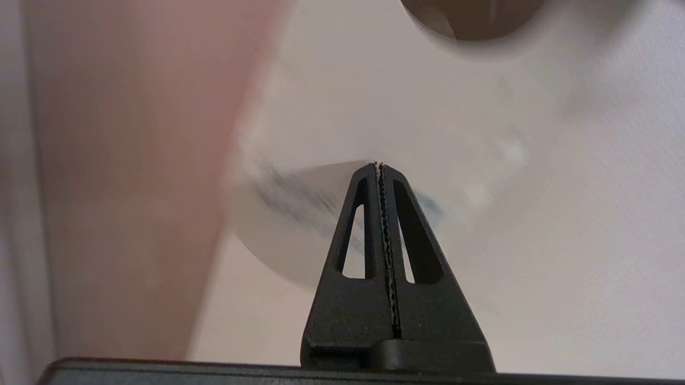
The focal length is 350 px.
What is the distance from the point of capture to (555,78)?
0.511 feet

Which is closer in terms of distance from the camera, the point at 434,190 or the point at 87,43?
the point at 434,190

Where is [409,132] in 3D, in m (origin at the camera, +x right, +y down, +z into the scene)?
(0.035, -0.032, 0.186)

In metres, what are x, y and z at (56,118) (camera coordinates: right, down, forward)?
(-0.354, -0.092, 0.423)

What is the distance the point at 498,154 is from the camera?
0.583 feet

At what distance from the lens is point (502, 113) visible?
16.9 centimetres

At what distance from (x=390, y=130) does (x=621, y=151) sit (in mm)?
109

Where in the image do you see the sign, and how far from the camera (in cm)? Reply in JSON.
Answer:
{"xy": [300, 213], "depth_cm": 23.0}

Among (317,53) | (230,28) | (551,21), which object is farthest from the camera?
(230,28)

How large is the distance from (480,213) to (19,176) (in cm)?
56.2

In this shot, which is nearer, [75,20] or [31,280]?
[75,20]

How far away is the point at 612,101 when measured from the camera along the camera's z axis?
15.2 centimetres

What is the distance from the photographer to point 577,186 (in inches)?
6.83

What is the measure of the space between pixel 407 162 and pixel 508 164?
0.052 meters

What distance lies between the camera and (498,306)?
0.220 meters

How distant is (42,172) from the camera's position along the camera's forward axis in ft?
1.572

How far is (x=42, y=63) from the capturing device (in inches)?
15.46

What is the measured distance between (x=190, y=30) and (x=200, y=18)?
0.055 feet
